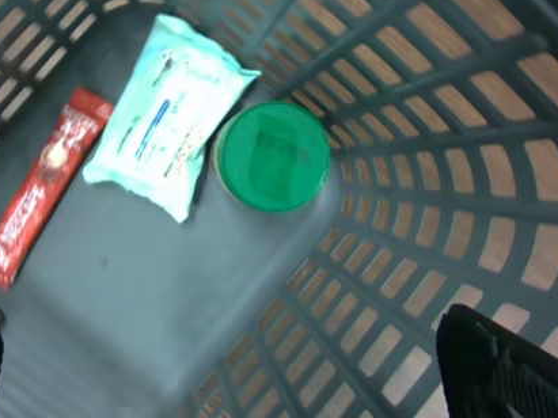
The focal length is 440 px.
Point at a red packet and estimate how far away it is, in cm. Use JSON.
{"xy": [83, 118], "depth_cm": 32.2}
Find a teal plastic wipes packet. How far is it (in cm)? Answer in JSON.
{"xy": [189, 80], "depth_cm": 30.7}
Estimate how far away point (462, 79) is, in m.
0.177
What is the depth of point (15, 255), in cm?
32.4
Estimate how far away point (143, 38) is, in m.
0.328
